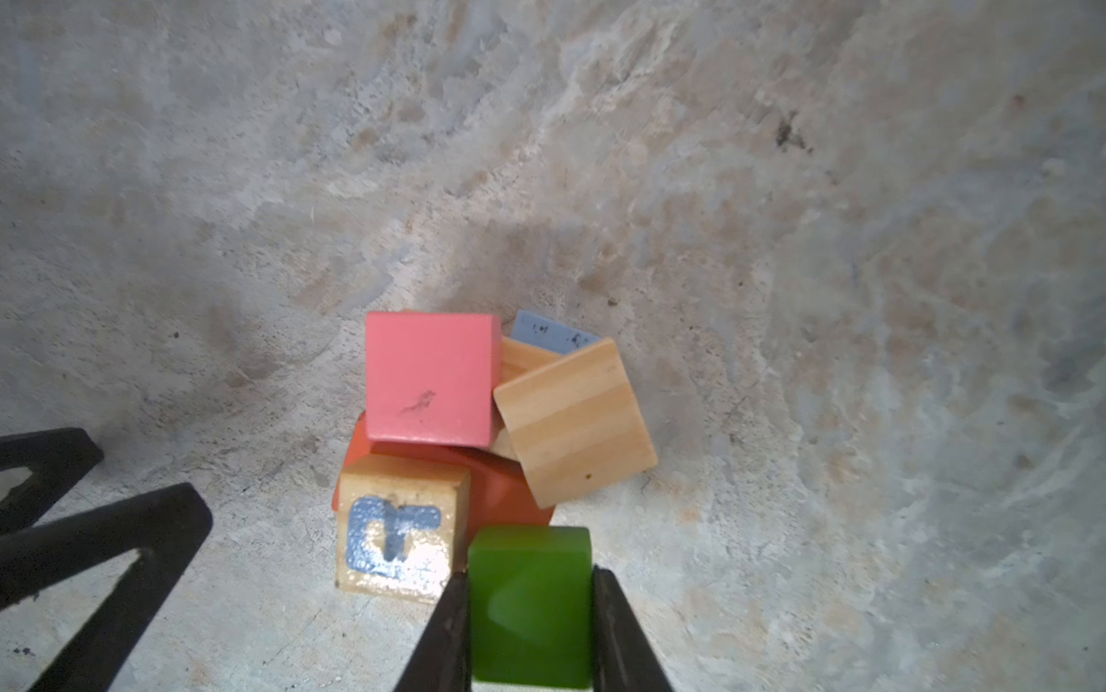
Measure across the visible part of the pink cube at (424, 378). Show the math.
Actual span ≈ 3.2 cm
Endpoints: (366, 376), (498, 381)
Apparent span = √((498 - 366)² + (381 - 376)²) = 132 px
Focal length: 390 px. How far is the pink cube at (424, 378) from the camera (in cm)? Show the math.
Distance = focal length × actual span / apparent span = 390 × 3.2 / 132 = 9.5 cm
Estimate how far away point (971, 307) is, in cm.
12.1
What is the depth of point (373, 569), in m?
0.10
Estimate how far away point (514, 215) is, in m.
0.13
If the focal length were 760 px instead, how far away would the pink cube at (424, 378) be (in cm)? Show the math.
Distance = focal length × actual span / apparent span = 760 × 3.2 / 132 = 18.4 cm
